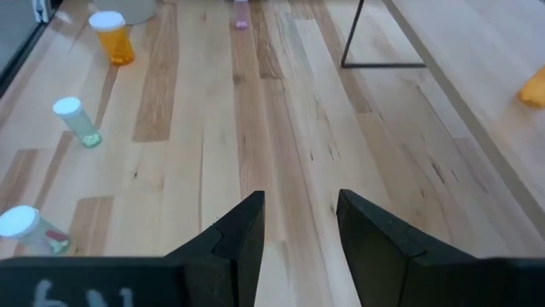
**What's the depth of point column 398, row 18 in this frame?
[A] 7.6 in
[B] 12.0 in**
[B]

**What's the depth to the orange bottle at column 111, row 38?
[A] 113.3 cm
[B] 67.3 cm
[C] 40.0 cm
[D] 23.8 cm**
[C]

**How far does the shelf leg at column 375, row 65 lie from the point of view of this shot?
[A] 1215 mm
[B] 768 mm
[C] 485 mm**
[C]

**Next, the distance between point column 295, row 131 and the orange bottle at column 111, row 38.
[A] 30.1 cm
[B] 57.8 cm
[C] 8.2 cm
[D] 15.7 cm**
[A]

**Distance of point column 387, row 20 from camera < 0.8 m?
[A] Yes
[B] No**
[A]

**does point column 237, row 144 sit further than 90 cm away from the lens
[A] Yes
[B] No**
[B]

